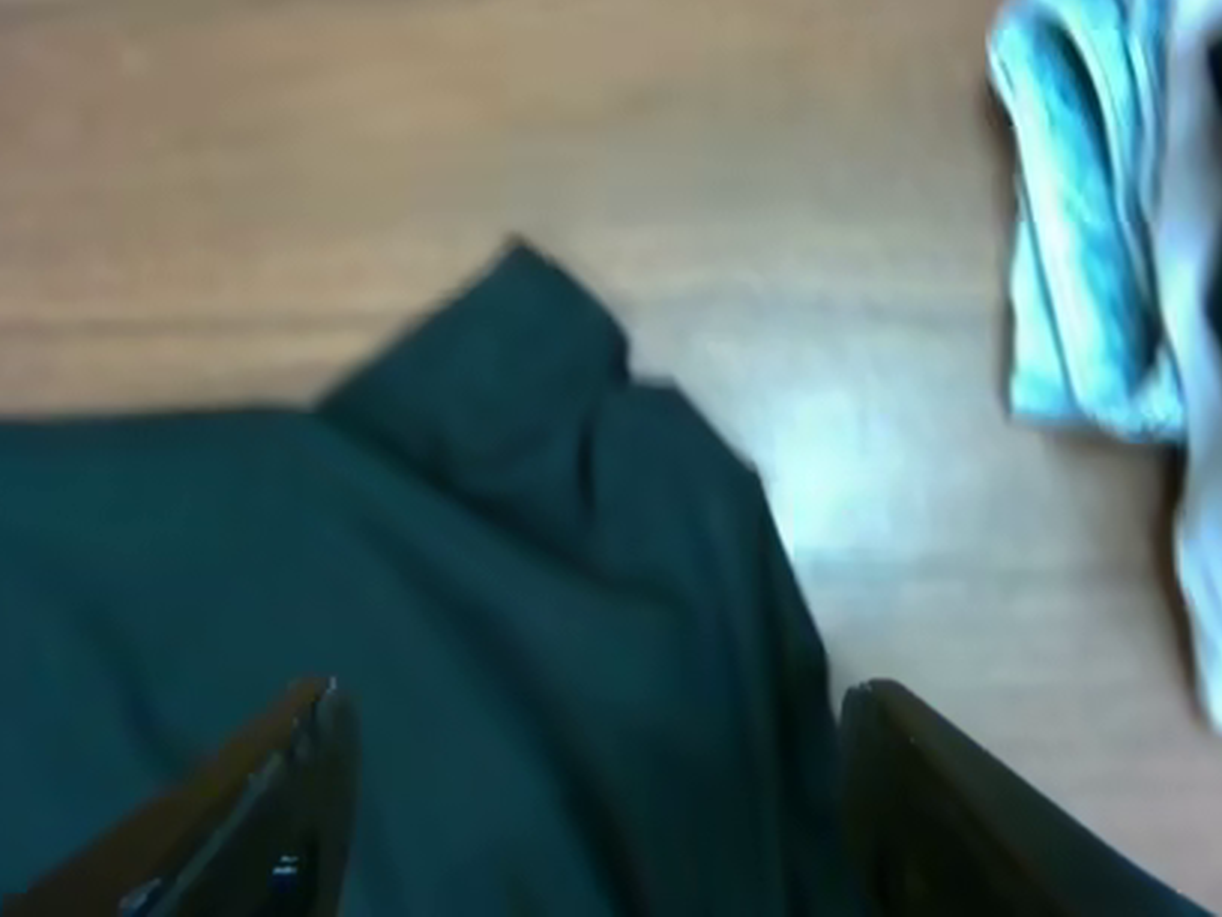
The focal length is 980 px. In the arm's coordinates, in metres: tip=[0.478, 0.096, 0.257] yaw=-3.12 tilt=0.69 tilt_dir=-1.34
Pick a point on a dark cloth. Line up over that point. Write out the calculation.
Dark cloth: pixel (471, 540)
Going straight down, the gripper lands at: (716, 648)
Error right in the picture ≈ -0.090 m
Error up in the picture ≈ 0.037 m
Picture right, in the arm's axes = (cos(yaw), sin(yaw)) = (cos(-3.12), sin(-3.12)) = (-1.000, -0.022)
Picture up, in the arm's axes = (-sin(yaw), cos(yaw)) = (0.022, -1.000)
Move = error right * picture right + error up * picture up = -0.090 * (-1.000, -0.022) + 0.037 * (0.022, -1.000) = (0.091, -0.035) m
Goal = tip + move = (0.478, 0.096) + (0.091, -0.035) = (0.569, 0.061) m
Distance to move = sqrt(0.091^2 + (-0.035)^2) = 0.097 m
Already lined up (within 0.02 m)? 0.097 >= 0.02, so no
